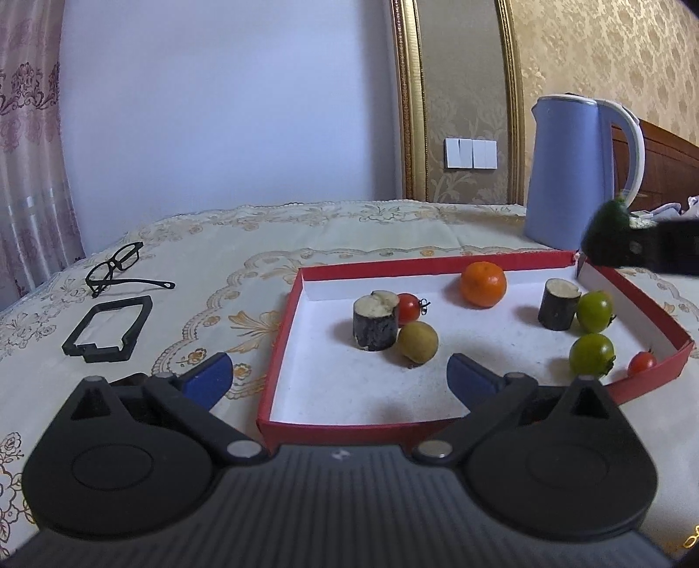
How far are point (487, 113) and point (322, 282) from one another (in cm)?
85.9

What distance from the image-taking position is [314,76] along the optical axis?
2.804 feet

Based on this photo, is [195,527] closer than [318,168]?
Yes

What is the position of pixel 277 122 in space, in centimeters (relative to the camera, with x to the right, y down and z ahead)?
(-19.3, -47.0, 90.6)

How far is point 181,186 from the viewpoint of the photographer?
958mm

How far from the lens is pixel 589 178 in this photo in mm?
346

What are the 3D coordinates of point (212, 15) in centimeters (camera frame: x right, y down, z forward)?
(-41.2, -84.3, 74.0)

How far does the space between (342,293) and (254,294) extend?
97mm

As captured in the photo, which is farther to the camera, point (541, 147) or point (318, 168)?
point (318, 168)

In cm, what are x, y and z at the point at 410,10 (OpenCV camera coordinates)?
(19.9, -75.8, 68.3)

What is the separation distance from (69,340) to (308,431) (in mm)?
291

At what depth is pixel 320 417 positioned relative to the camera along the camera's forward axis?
0.18m

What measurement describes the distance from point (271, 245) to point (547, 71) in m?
1.12

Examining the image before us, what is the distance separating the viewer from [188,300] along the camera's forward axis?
13.09 inches

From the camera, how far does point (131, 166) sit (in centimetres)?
91.2

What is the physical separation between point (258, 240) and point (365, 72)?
0.70 m

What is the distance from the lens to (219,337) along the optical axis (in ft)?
0.87

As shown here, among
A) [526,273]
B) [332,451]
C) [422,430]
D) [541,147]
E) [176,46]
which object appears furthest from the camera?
[176,46]

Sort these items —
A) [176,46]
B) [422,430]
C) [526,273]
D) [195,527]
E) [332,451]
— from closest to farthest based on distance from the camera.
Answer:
[195,527] < [332,451] < [422,430] < [526,273] < [176,46]

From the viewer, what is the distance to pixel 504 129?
2.780 ft

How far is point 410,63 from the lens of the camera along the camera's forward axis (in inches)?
29.77

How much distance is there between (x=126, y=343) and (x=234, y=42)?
0.97m

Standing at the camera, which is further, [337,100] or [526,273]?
[337,100]
